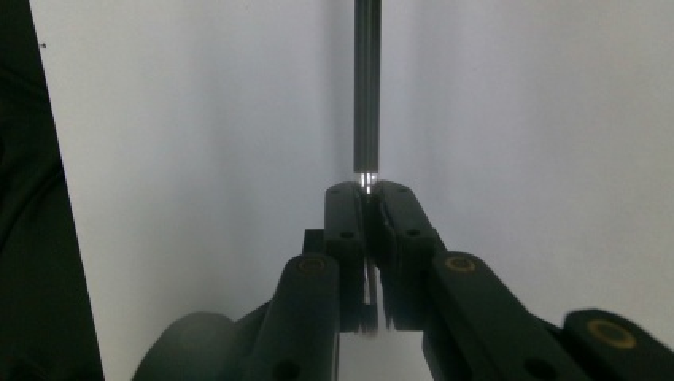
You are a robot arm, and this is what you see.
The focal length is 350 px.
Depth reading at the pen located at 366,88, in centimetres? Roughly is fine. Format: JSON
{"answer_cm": 9}
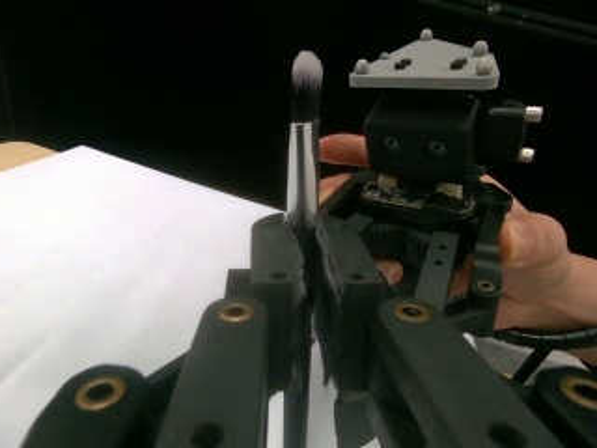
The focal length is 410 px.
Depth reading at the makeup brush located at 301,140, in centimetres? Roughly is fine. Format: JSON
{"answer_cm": 9}
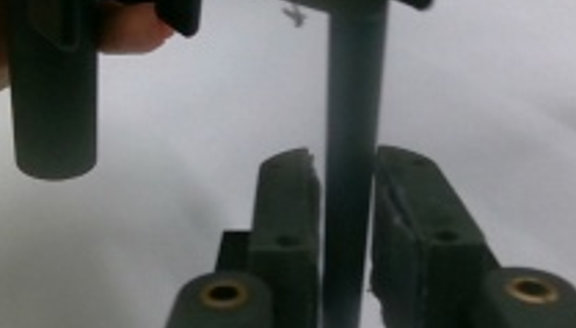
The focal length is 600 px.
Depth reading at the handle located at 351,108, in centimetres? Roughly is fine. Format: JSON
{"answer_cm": 8}
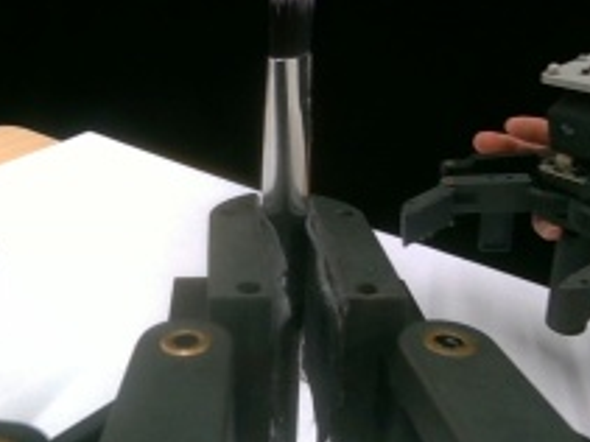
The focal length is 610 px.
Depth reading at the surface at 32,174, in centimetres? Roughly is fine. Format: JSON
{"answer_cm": 48}
